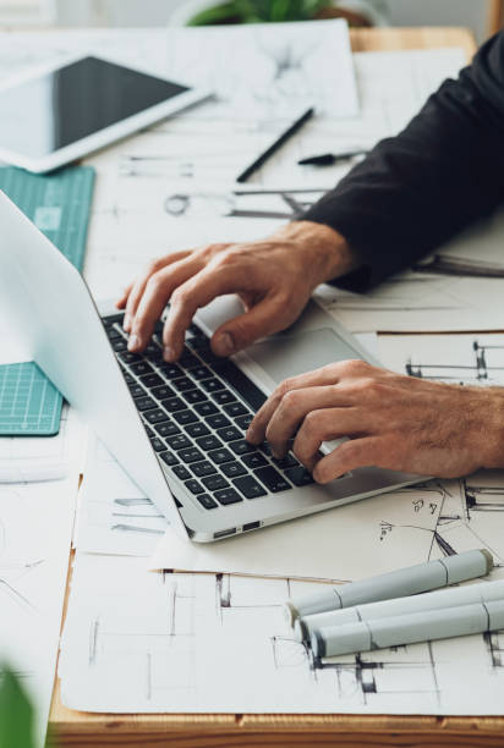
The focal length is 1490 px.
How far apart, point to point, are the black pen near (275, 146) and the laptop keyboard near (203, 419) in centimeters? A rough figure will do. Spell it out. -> fifty-two centimetres
